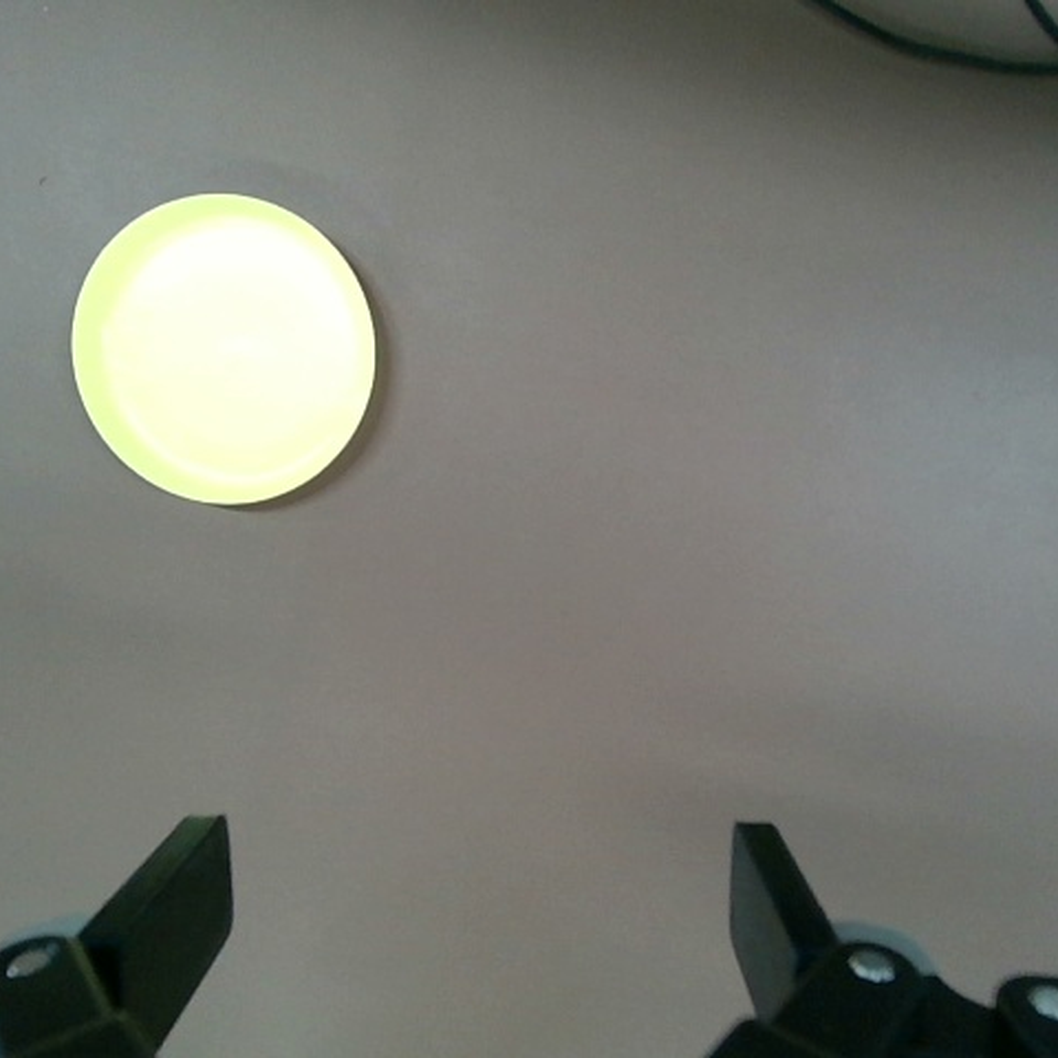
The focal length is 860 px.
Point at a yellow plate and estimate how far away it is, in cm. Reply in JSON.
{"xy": [221, 320], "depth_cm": 52.5}
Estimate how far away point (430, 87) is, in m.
0.514
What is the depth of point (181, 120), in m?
0.517
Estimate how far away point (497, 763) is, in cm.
55.2
